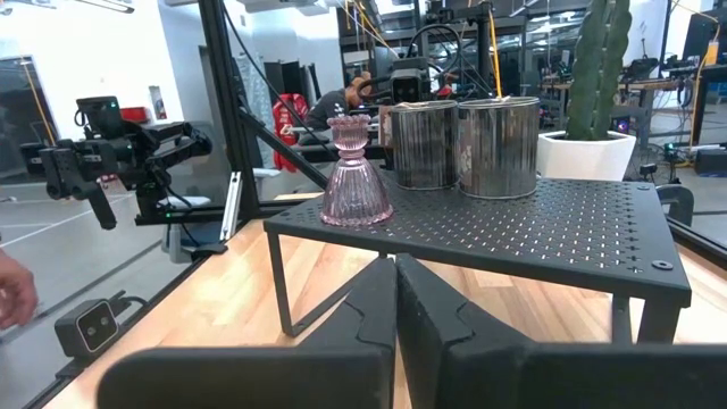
the black perforated tray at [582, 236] lateral side relative to the gripper	Right.
